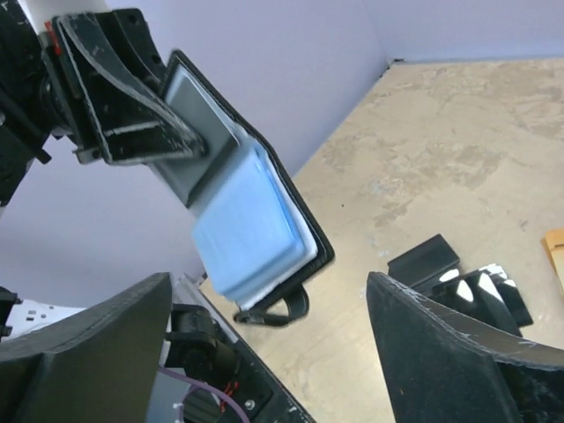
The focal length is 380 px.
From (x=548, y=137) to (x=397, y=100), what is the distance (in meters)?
0.332

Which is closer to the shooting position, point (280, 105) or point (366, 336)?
point (366, 336)

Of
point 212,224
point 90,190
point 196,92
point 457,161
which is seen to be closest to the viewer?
point 196,92

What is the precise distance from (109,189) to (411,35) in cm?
73.6

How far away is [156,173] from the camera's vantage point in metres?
0.279

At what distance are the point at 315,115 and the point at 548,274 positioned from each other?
60.7 cm

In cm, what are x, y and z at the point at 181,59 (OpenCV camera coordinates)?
(-5.9, -8.8, 22.2)

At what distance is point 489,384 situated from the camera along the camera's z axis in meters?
0.066

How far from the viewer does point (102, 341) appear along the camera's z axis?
0.281ft

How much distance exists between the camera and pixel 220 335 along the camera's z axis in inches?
26.50

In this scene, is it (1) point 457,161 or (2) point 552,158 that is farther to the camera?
(1) point 457,161

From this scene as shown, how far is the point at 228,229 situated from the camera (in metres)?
0.241

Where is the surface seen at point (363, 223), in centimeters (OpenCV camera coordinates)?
(14.1, 2.1, 66.6)

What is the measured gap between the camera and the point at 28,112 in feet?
1.037

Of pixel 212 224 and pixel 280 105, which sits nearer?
pixel 212 224

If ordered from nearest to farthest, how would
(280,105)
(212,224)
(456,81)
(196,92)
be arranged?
(196,92) < (212,224) < (456,81) < (280,105)

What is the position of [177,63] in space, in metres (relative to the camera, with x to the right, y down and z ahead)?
(-0.062, -0.087, 0.224)

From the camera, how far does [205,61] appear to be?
74.4 cm

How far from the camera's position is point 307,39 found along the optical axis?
33.58 inches

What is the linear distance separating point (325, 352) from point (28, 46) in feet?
1.615

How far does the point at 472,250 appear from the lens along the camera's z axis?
52.2 cm

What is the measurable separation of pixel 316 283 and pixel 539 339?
1.037ft

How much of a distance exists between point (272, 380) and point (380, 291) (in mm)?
488
